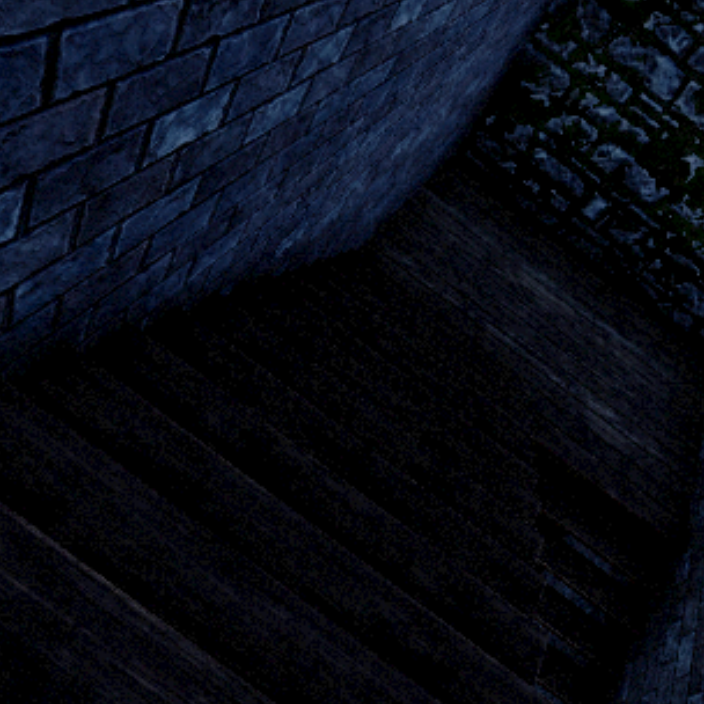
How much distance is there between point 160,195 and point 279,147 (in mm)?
764

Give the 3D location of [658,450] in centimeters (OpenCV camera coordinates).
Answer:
(307, 96, 710)

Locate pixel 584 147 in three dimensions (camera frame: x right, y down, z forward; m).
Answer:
(2.61, -2.30, 7.83)

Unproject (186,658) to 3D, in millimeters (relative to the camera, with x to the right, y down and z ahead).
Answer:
(-335, 642, 1687)

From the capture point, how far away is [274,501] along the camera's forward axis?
2422 mm

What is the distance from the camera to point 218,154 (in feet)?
8.02

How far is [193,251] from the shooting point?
9.55 ft

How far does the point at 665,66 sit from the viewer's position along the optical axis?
22.8 feet

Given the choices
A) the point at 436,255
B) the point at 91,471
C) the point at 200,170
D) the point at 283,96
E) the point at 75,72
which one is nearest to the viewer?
the point at 75,72

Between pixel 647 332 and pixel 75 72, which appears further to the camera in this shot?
pixel 647 332

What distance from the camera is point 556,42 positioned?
7339 mm

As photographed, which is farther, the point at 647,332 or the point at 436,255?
the point at 647,332

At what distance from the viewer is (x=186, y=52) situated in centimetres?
182

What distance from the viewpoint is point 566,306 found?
25.8ft

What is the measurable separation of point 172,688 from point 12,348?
1.04 metres

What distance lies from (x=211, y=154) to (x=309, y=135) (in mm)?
850

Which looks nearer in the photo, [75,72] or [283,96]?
[75,72]

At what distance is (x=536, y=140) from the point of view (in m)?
8.06

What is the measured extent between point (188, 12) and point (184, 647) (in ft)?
4.60

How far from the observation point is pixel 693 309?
327 inches

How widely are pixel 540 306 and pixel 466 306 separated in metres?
1.01

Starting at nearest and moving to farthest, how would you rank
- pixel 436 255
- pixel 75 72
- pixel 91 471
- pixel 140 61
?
pixel 75 72
pixel 140 61
pixel 91 471
pixel 436 255

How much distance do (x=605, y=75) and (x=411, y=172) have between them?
256 cm
